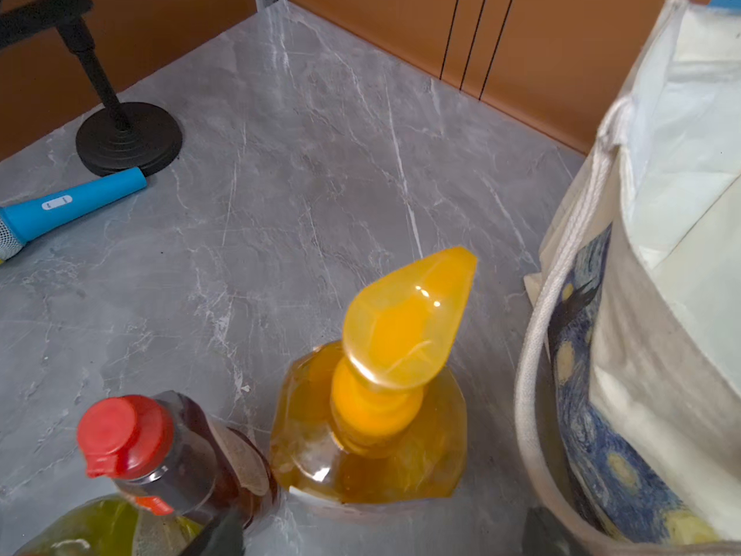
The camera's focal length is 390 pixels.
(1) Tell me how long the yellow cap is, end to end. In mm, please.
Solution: 62
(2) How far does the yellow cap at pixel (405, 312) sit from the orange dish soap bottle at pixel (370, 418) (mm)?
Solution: 44
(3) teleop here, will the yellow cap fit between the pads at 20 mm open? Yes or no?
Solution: no
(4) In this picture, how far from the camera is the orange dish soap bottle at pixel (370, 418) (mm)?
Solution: 138
